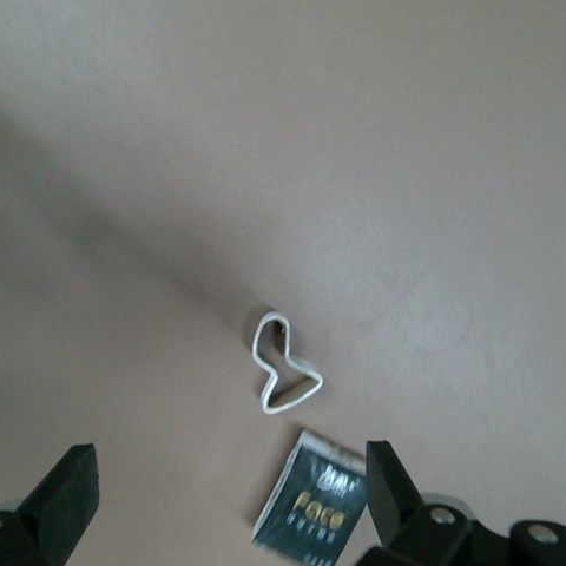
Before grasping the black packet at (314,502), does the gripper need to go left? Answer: nope
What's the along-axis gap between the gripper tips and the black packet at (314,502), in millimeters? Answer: 100 millimeters
